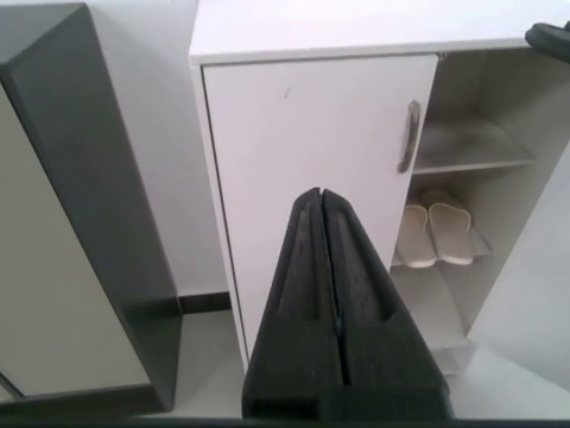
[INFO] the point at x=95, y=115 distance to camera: 0.521 meters.
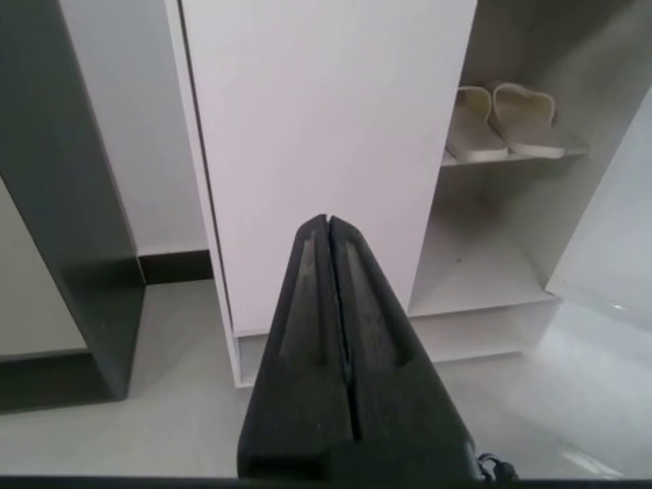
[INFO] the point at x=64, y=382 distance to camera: 0.569 meters.
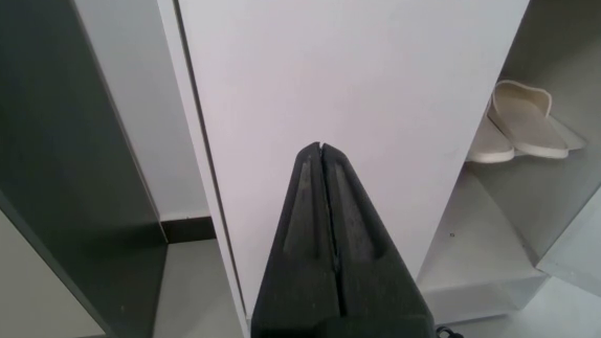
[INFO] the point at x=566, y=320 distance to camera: 0.590 meters.
